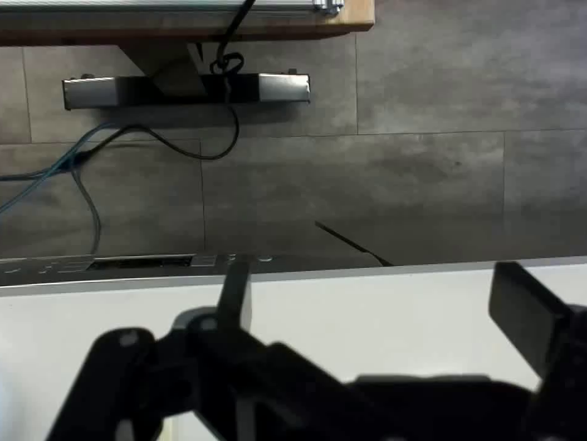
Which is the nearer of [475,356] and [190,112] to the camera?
[475,356]

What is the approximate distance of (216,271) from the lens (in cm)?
49.3

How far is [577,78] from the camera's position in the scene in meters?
1.384

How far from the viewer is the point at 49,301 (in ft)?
1.464

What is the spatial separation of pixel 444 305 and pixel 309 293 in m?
0.148

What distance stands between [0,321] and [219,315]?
0.426 metres

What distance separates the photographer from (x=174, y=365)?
0.110 m

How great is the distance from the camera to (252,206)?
131.3 cm

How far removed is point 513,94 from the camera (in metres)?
1.367

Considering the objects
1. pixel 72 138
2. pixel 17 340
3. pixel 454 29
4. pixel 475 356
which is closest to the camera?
pixel 17 340

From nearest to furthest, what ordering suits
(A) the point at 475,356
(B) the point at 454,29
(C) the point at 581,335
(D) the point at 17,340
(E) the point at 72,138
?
(C) the point at 581,335 < (D) the point at 17,340 < (A) the point at 475,356 < (E) the point at 72,138 < (B) the point at 454,29

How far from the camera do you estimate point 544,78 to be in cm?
137.2

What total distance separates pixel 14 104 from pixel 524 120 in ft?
4.839

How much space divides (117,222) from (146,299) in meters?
0.898

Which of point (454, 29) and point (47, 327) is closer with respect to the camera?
point (47, 327)

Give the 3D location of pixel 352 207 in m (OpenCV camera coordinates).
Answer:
(0.176, -0.039, 1.344)

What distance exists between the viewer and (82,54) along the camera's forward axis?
1.231m

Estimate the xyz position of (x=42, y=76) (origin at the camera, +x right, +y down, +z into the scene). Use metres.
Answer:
(-0.688, -0.393, 1.227)

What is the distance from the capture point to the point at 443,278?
0.486 m

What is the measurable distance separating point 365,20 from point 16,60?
111.4 cm

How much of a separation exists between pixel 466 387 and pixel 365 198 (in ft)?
4.156

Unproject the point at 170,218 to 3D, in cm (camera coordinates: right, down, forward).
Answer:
(-35.6, -0.6, 129.1)
